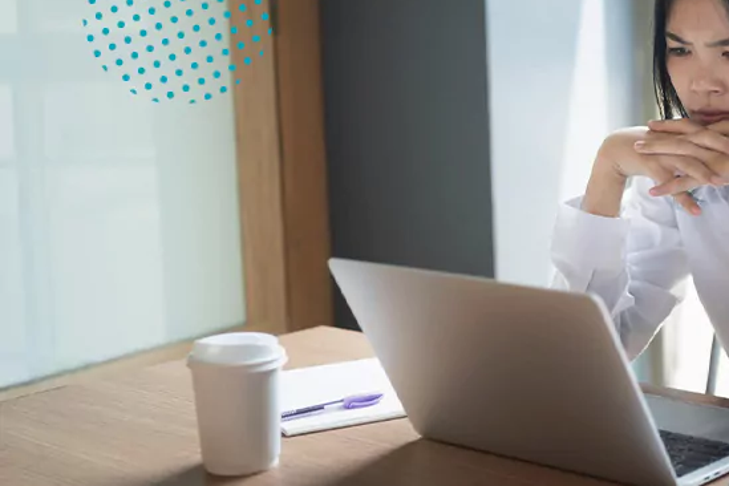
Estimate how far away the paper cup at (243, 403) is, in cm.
253.7
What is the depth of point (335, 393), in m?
2.835
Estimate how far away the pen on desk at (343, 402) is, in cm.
277.4
